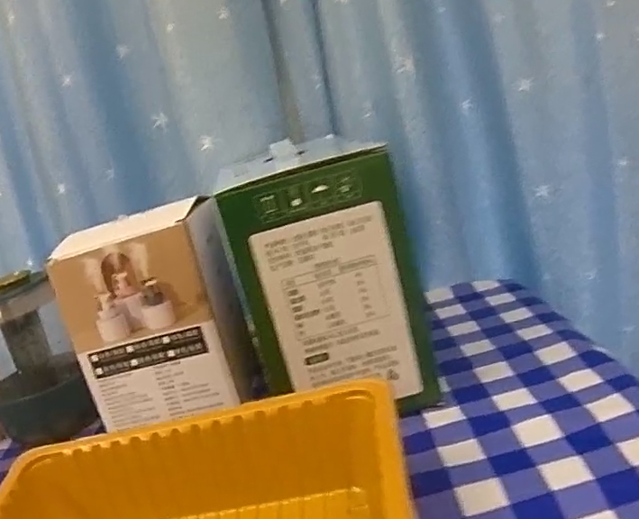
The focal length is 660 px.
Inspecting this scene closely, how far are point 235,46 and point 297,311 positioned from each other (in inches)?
14.46

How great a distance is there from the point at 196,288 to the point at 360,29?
1.190 feet

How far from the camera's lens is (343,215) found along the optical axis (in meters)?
0.47

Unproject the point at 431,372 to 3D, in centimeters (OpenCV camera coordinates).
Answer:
(8.5, 8.5, 50.5)

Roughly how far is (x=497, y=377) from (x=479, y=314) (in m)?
0.15

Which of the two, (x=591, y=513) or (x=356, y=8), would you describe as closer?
(x=591, y=513)

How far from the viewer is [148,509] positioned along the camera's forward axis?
1.424 feet

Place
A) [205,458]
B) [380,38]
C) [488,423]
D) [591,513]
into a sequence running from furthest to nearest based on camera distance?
[380,38] > [488,423] > [205,458] > [591,513]

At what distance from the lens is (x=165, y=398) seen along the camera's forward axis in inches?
22.87

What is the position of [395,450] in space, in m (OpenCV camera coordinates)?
(0.041, 0.101, 0.347)

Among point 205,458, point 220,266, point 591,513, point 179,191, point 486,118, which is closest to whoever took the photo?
point 591,513

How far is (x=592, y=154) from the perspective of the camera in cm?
74.5

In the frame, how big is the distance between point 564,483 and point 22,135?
0.81m

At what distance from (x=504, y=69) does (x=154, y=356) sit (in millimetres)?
497

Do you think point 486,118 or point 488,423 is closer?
point 488,423

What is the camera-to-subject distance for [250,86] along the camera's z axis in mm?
730

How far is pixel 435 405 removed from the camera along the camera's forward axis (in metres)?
0.51

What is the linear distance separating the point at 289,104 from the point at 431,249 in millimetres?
235

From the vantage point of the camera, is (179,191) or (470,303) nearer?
(470,303)

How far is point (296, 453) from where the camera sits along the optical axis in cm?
42.1

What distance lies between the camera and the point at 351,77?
757 millimetres

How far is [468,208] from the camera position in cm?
79.4

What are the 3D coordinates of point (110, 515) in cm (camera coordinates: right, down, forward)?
(-15.0, 17.7, 43.7)
